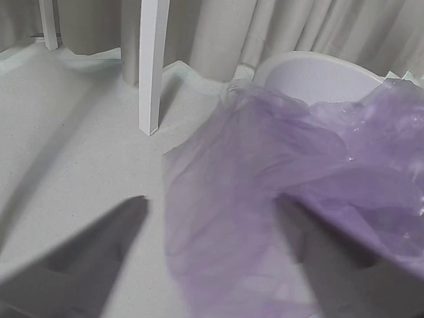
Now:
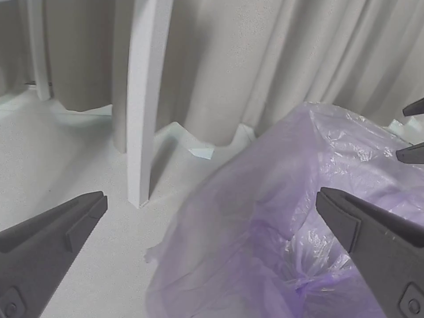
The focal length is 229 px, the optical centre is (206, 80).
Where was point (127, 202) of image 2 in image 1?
[138, 130]
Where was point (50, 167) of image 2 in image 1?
[62, 105]
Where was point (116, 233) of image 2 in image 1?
[128, 157]
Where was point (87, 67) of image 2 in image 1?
[95, 9]
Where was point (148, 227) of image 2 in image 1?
[158, 150]
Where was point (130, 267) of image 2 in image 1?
[142, 187]
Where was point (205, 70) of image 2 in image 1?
[207, 6]
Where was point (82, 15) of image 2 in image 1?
out of view
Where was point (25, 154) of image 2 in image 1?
[36, 96]
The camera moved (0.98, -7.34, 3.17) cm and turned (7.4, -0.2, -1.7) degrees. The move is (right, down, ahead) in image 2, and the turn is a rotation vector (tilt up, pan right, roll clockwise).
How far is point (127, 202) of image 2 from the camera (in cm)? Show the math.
In image 1: (138, 130)
Lens distortion: too large to triangulate
Depth ≈ 35.6 cm
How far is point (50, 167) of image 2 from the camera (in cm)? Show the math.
In image 1: (62, 105)
Lens distortion: too large to triangulate
Depth ≈ 36.9 cm
